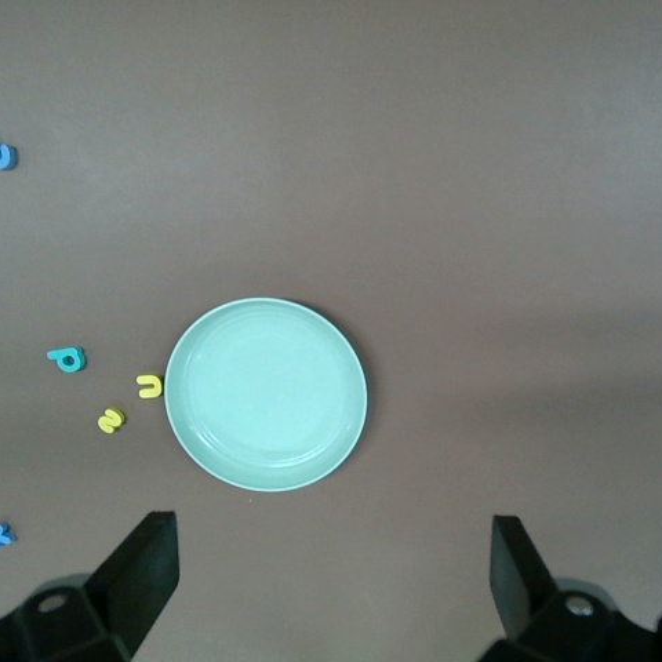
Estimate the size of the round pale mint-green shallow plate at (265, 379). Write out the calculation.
Physical size: about 19.7 cm
Opposite edges: (164, 394), (366, 394)
Size in pixels = 366 - 164 = 202 px
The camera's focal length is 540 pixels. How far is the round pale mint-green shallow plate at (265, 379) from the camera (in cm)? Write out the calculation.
Distance from the camera = focal length * physical size / size in pixels = 540 * 19.7 / 202 = 52.7 cm
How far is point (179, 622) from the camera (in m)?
0.607
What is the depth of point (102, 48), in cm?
47.6
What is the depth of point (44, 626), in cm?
9.8
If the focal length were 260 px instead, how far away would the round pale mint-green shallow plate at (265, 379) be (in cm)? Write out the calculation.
Distance from the camera = focal length * physical size / size in pixels = 260 * 19.7 / 202 = 25.4 cm
